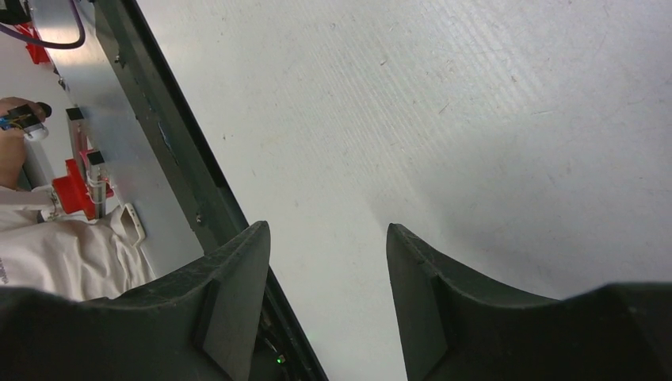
In the depth comparison of pixel (446,21) and pixel (597,29), the closer one is pixel (597,29).
Of pixel (643,194) and pixel (289,118), the more distant from the viewpoint is pixel (289,118).
Seen from the camera, pixel (420,59) lies at a depth of fifteen centimetres.
Judging by eye, pixel (623,223) is twelve centimetres from the camera.
The straight-line distance between pixel (597,29) and pixel (420,59) is six centimetres.
